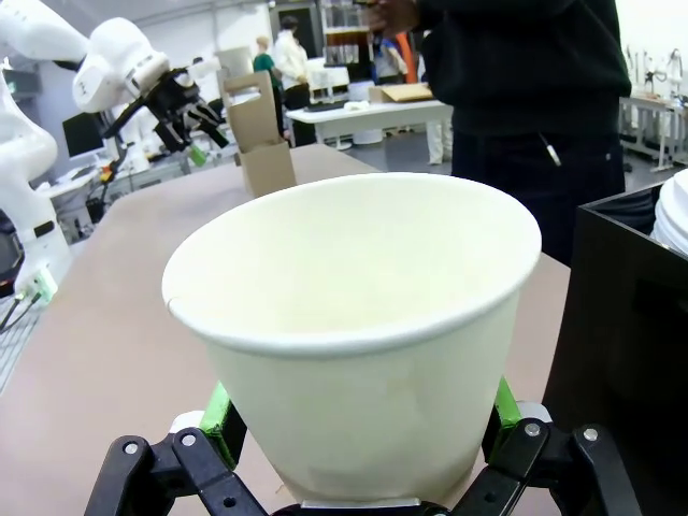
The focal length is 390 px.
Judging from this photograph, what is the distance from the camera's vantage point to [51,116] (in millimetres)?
4533

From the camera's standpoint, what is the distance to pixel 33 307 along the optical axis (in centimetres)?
71.7

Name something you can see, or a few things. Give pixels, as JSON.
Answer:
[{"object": "cup", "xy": [366, 324]}]

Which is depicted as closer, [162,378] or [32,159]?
[162,378]

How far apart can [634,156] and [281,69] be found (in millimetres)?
4404

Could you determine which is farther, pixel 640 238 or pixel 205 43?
pixel 205 43

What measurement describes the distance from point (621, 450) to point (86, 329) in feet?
1.613

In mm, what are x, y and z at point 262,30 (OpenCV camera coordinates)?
(-1370, -3977, 5664)

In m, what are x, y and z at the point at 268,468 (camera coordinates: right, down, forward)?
(-0.046, 0.121, 0.213)

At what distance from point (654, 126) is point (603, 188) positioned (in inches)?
200.37

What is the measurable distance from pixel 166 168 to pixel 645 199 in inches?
91.51

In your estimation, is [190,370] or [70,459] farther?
[190,370]

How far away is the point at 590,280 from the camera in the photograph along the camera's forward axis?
143 millimetres

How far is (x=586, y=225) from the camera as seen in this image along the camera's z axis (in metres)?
0.138

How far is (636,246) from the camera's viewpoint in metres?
0.114

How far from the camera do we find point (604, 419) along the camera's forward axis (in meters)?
0.145

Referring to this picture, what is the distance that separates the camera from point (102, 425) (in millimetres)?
252

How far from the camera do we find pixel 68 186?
1994mm
